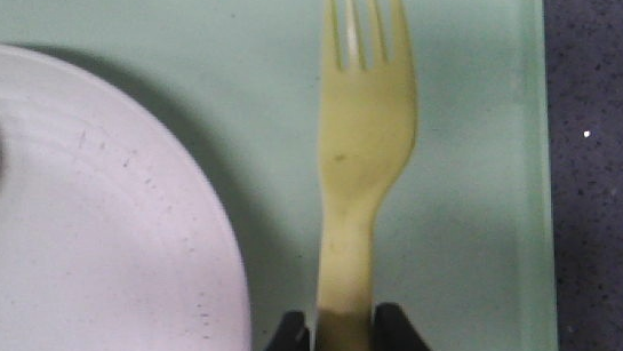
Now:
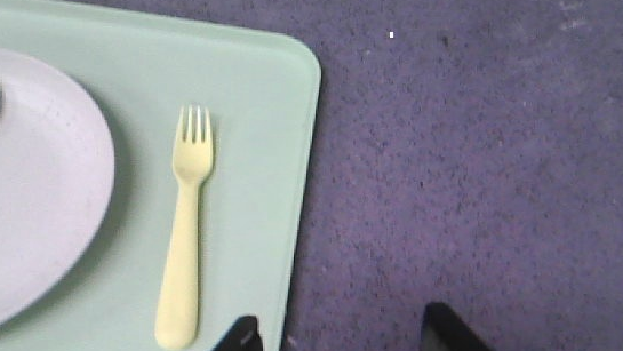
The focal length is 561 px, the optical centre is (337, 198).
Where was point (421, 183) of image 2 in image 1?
out of view
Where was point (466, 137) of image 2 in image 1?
out of view
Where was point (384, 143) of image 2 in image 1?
out of view
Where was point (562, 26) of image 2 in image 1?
out of view
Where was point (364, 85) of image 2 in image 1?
out of view
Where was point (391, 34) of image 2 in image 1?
out of view
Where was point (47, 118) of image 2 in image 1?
[86, 155]
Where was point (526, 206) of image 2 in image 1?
out of view
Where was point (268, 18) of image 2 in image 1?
out of view
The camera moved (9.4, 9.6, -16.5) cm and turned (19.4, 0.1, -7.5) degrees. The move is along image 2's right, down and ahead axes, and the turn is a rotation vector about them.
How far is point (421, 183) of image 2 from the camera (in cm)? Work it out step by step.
Match in image 1: out of view, so can't triangulate
Depth: about 38.1 cm
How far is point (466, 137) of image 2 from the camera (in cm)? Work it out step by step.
Match in image 1: out of view, so can't triangulate
Depth: about 40.1 cm
